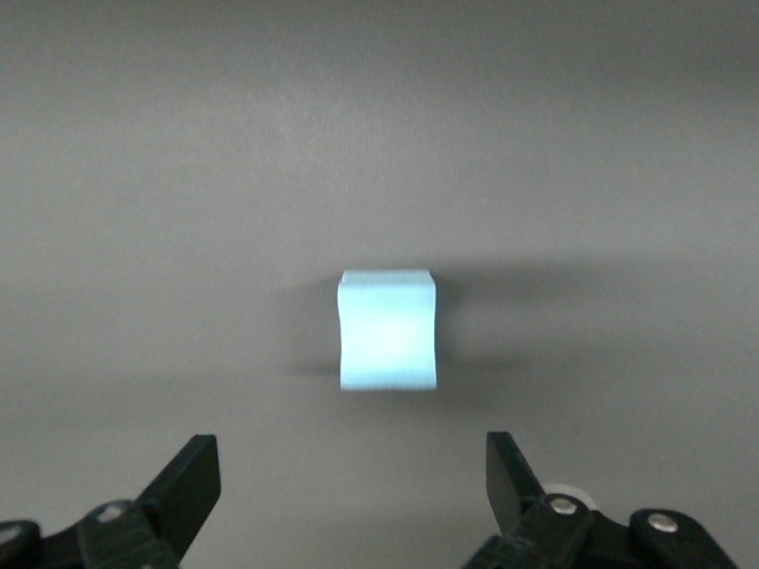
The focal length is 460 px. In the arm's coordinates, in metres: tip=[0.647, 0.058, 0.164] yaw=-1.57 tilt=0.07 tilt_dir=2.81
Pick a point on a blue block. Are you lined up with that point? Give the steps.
Blue block: at (388, 330)
Spot straight below the gripper: (369, 367)
Offset right in the picture ≈ 0.011 m
Offset up in the picture ≈ 0.022 m
Picture right, in the arm's axes = (cos(yaw), sin(yaw)) = (cos(-1.57), sin(-1.57)) = (0.001, -1.000)
Picture up, in the arm's axes = (-sin(yaw), cos(yaw)) = (1.000, 0.001)
Move = offset right × picture right + offset up × picture up = 0.011 × (0.001, -1.000) + 0.022 × (1.000, 0.001) = (0.022, -0.011) m
Goal = tip + move = (0.647, 0.058) + (0.022, -0.011) = (0.669, 0.047) m
Length of the move = √(0.022² + (-0.011)²) = 0.025 m
Lined up (within 0.02 m)? 0.025 ≥ 0.02, so no
